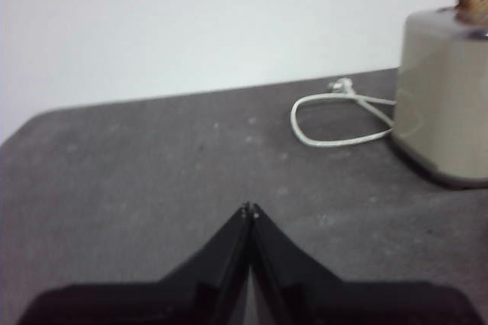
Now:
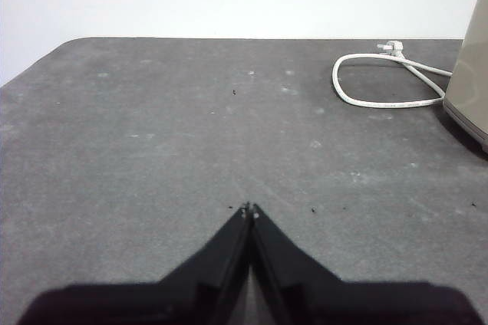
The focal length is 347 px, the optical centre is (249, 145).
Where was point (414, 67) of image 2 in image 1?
[364, 101]
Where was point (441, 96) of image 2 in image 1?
[391, 127]
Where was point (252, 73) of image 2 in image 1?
[216, 126]
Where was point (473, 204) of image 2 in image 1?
[429, 231]
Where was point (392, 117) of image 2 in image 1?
[349, 154]
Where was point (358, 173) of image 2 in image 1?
[324, 215]
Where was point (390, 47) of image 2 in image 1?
[340, 84]
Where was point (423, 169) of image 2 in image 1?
[382, 203]
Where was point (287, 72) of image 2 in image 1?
[249, 121]
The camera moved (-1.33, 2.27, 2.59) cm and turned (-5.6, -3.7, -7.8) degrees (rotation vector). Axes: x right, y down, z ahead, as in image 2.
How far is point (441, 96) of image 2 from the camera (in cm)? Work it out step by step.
In image 1: (391, 127)
Lens distortion: small
Without the rotation = (391, 127) rotated by (5.6, 3.7, 7.8) degrees = (423, 114)
Shift in x = 423 - 441 = -18 px
Pixels from centre = 423 - 249 = 174 px
Depth = (focal length * move right - pixels from centre * move ahead) / shift = (347 * (-1.33) - 174 * 2.59) / (-18) = (-461.51 - 450.66) / (-18) = -912.17 / (-18) = 50.7 cm
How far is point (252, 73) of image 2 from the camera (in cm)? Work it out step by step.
In image 1: (216, 126)
Lens distortion: small
Without the rotation = (216, 126) rotated by (5.6, 3.7, 7.8) degrees = (243, 89)
Shift in y = 89 - 73 = 16 px
Pixels from centre = 89 - 145 = -56 px
Depth = (focal length * move down - pixels from centre * move ahead) / shift = (347 * 2.27 - (-56) * 2.59) / 16 = (787.69 - (-145.04)) / 16 = 932.73 / 16 = 58.3 cm
